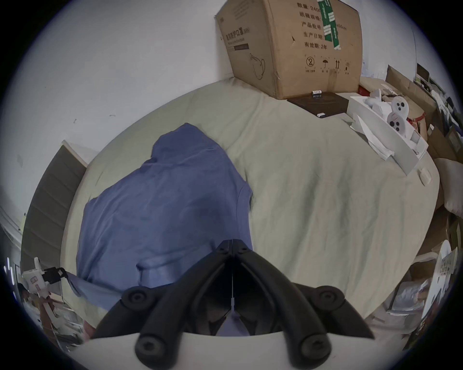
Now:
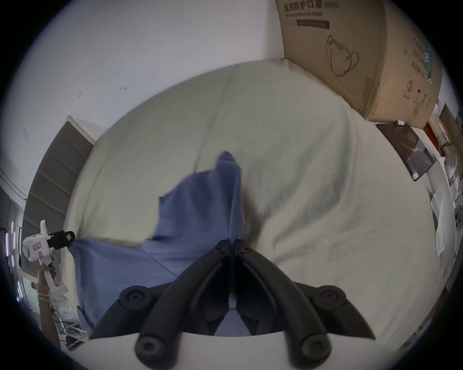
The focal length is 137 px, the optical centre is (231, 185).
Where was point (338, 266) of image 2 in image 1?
[246, 164]
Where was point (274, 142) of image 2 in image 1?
[210, 125]
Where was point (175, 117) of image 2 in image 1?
[156, 128]
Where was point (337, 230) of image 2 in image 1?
[242, 149]
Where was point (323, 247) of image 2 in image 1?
[234, 157]
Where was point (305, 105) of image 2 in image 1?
[233, 104]
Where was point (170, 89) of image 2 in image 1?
[150, 113]
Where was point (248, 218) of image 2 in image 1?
[194, 156]
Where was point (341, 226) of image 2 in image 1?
[245, 147]
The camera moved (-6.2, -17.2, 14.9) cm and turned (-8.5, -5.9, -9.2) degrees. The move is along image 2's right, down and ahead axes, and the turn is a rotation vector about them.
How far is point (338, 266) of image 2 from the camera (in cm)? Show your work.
Match in image 1: (246, 164)
Lens distortion: too large to triangulate
Depth ≈ 11.1 cm
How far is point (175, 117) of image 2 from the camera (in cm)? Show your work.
Match in image 1: (156, 128)
Lens distortion: too large to triangulate
Depth ≈ 34.6 cm
